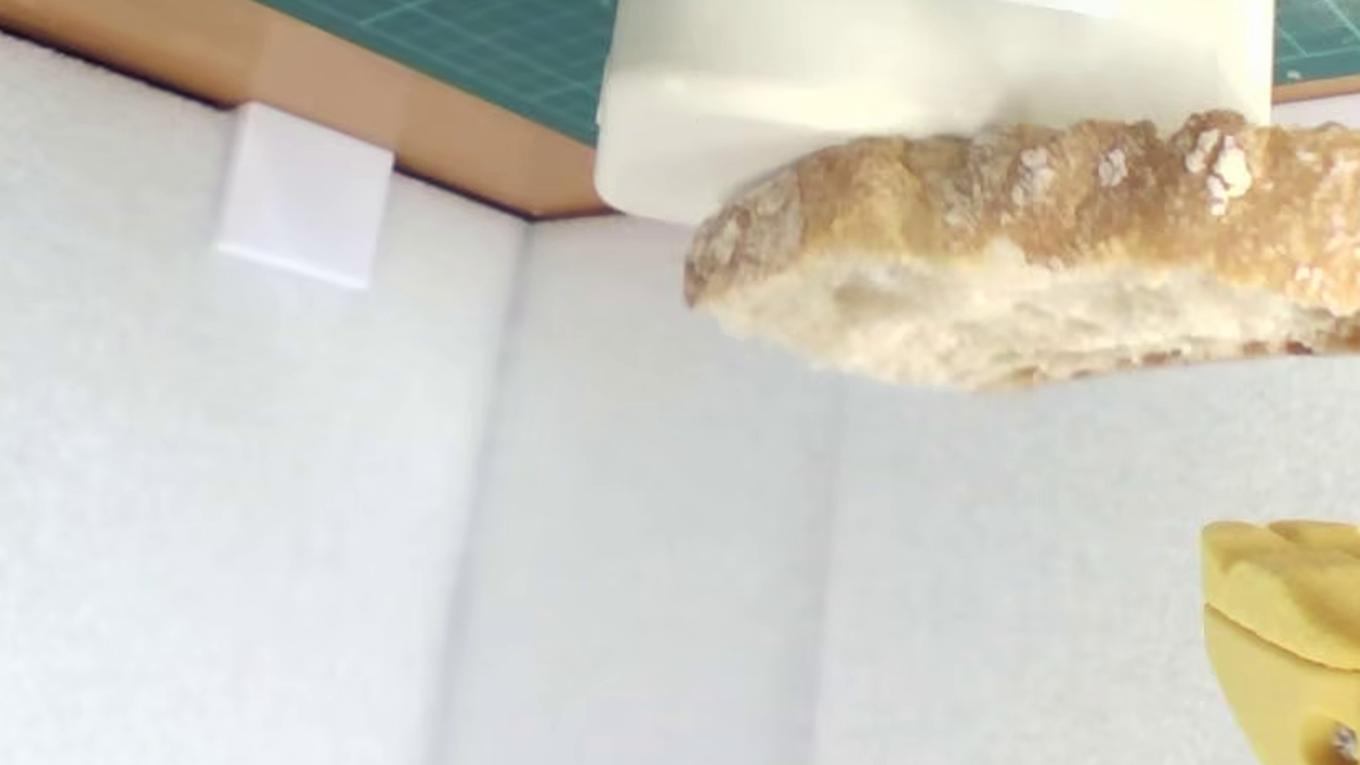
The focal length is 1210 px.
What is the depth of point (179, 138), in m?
0.552
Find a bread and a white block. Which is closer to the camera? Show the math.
Bread: pixel (1283, 263), depth ≈ 21.8 cm
White block: pixel (304, 189), depth ≈ 58.1 cm
Compare the depths: 21.8 < 58.1
Answer: bread
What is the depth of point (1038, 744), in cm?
39.6
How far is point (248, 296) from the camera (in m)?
0.569
